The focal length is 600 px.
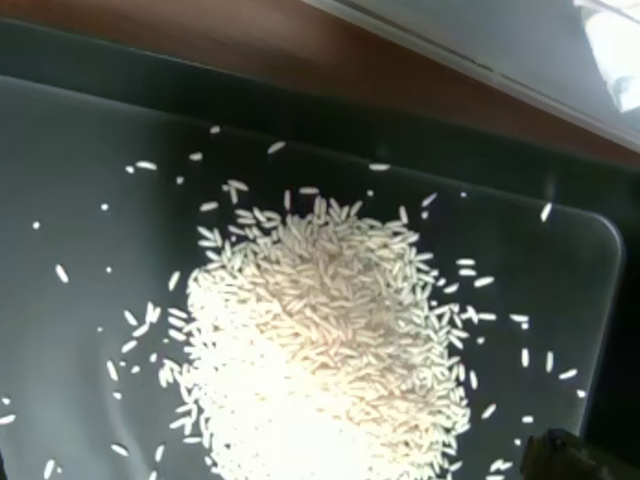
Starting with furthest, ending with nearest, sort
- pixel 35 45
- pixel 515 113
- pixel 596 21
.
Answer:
pixel 515 113 → pixel 596 21 → pixel 35 45

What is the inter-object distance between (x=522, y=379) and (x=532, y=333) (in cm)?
1.7

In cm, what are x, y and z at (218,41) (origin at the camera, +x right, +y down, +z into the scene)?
(-3.6, -6.9, 20.8)

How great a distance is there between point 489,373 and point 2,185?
7.28 inches

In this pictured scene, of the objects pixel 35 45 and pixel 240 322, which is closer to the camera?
pixel 35 45

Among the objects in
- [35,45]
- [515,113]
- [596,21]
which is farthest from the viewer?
[515,113]

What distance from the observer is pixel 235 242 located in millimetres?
208

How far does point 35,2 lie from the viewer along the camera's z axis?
0.20m

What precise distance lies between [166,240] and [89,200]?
0.03 m

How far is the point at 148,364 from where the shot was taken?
0.20 metres

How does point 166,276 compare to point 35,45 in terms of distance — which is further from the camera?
point 166,276

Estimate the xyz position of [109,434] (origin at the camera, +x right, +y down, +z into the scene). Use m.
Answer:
(-0.074, 0.069, 0.203)

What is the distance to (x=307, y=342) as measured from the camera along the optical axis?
212 mm

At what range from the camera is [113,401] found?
203 mm

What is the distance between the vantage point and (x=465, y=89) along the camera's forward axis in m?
0.22

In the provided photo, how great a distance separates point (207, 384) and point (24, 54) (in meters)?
0.12

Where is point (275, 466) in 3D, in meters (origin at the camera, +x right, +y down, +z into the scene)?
(-0.016, 0.081, 0.212)

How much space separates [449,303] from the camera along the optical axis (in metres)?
0.22

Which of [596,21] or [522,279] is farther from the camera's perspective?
[522,279]

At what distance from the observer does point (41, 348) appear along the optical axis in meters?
0.20

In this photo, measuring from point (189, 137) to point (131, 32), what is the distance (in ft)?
0.14

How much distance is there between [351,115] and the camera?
0.18m

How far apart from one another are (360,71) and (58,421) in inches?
6.42
